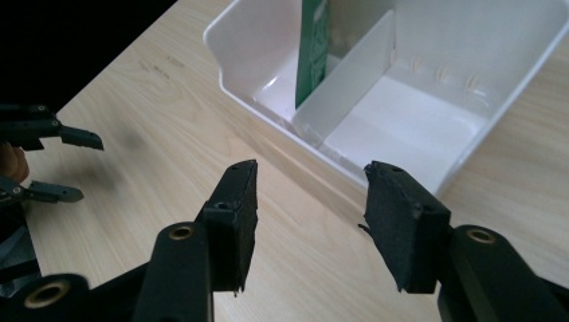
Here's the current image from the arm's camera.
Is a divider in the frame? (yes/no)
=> yes
